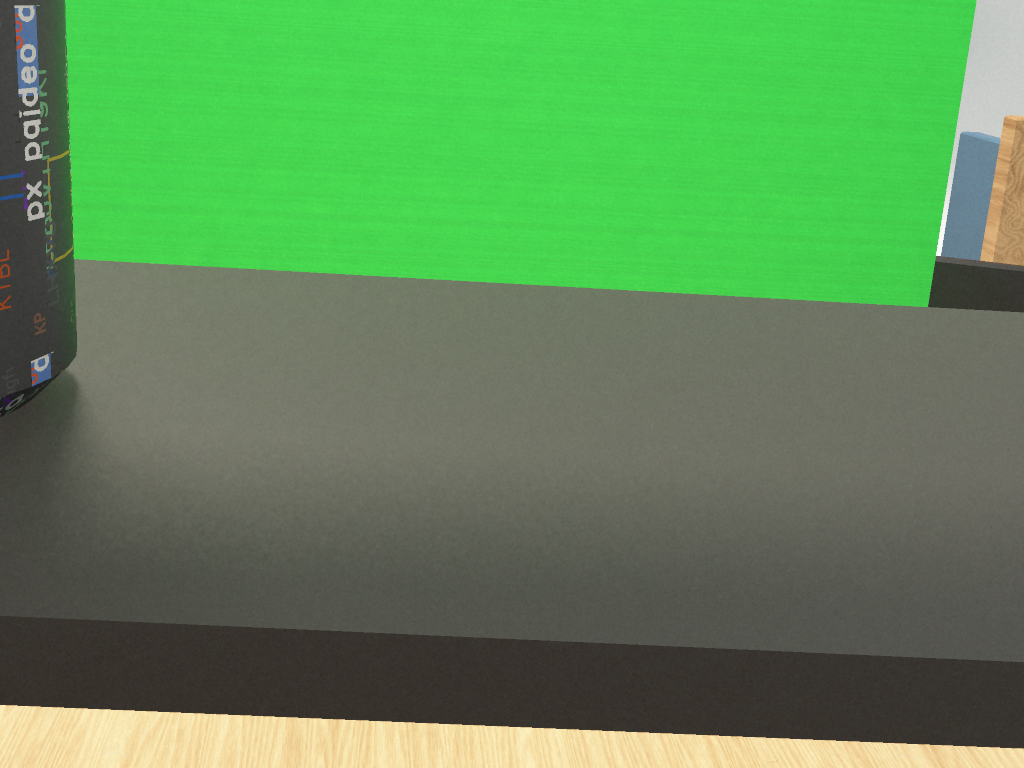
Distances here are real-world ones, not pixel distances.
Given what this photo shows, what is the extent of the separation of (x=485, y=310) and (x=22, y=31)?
0.128 meters

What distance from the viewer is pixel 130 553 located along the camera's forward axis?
164 mm

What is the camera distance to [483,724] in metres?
0.152

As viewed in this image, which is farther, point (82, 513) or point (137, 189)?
point (137, 189)

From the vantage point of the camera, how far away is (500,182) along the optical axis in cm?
87.9

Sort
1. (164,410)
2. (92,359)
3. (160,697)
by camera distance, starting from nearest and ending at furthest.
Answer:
(160,697), (164,410), (92,359)

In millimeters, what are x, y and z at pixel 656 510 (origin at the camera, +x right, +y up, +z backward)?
(21, -18, -188)

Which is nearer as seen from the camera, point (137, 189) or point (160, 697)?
point (160, 697)

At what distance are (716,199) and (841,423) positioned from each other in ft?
2.235

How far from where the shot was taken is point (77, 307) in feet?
0.904

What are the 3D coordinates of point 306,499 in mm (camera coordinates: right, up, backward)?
(-29, -16, -184)

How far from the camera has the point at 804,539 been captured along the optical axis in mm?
182

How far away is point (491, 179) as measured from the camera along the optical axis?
87.8 centimetres

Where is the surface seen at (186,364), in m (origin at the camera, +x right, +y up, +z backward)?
(-0.060, 0.004, -0.242)

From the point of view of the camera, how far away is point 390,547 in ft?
0.559

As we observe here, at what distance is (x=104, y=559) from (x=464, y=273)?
740 mm

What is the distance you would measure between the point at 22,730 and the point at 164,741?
2.62 inches

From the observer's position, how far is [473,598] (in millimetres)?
158

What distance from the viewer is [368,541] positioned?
0.172m

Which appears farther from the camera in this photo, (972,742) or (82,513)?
(82,513)

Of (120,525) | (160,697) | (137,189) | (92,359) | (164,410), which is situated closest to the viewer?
(160,697)

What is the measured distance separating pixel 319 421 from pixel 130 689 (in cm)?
7.3

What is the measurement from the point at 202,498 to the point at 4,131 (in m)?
0.061
